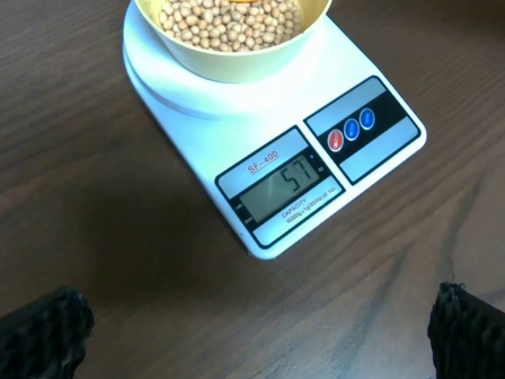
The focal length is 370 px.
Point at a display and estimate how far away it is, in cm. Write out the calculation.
Position in the image: (291, 179)
Endpoints: (248, 210), (311, 166)
Size in the image = sqrt((311 - 248)^2 + (210 - 166)^2) = 77 px
Real size ≈ 5.1 cm
Distance = focal length * real size / size in the image = 370 * 5.1 / 77 = 24.5 cm
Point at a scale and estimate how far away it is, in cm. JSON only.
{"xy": [289, 140], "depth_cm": 24.5}
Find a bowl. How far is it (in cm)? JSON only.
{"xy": [221, 67], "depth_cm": 20.6}
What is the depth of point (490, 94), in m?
0.29
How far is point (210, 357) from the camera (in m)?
0.22
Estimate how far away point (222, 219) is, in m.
0.24
